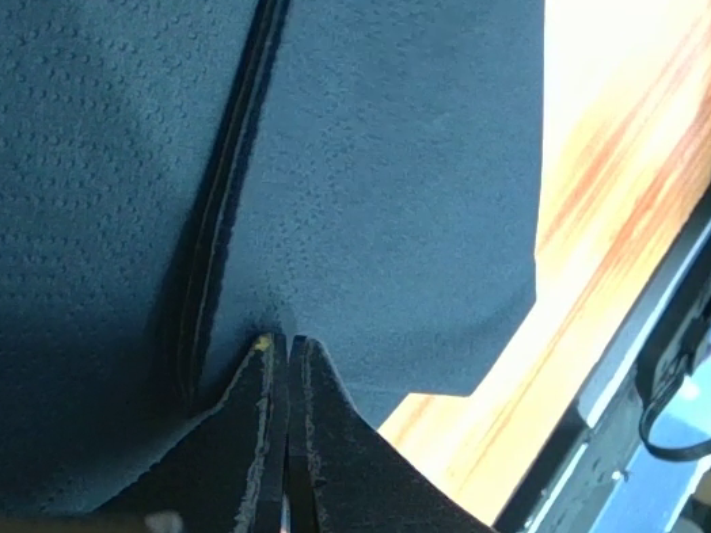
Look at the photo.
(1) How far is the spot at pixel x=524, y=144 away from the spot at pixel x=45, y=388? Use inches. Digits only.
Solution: 5.1
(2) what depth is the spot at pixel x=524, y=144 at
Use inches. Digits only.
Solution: 8.0
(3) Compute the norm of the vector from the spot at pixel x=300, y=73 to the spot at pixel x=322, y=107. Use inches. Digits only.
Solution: 0.4
